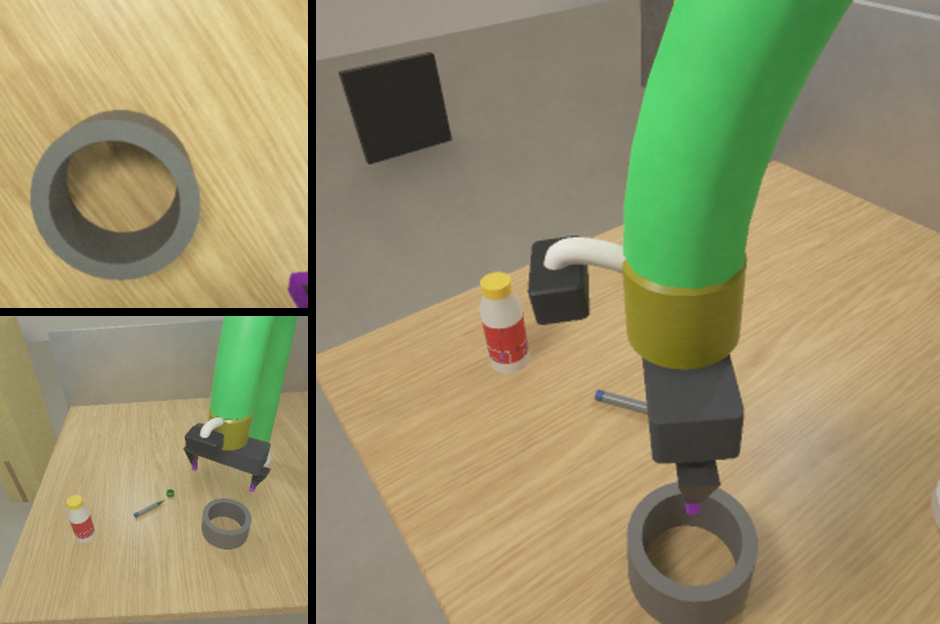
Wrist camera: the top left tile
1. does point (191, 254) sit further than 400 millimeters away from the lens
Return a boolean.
False
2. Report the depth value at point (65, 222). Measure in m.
Looks like 0.248 meters.
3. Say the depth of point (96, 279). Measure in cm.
Maybe 29.0 centimeters.
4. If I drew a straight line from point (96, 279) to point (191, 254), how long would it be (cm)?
That's roughly 7.4 centimeters.
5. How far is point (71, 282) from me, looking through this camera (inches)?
Looks like 11.5 inches.
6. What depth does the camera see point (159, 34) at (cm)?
About 25.0 centimeters from the camera.
